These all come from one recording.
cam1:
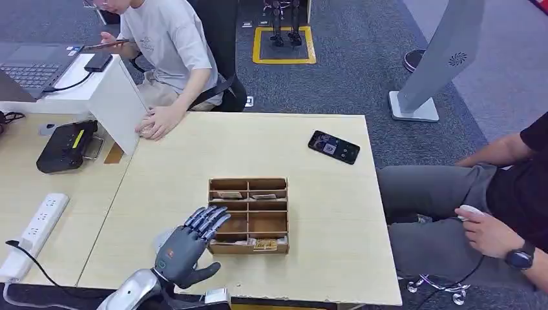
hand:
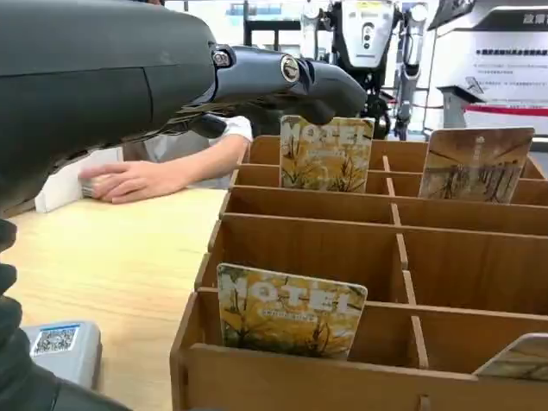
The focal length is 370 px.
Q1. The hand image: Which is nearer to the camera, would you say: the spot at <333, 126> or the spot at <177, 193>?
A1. The spot at <333, 126>

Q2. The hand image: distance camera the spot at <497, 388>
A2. 0.126 meters

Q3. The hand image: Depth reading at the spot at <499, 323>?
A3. 0.150 meters

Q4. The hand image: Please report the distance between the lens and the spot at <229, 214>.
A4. 0.201 meters

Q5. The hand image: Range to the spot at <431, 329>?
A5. 0.155 meters

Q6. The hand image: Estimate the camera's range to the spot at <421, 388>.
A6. 0.128 meters

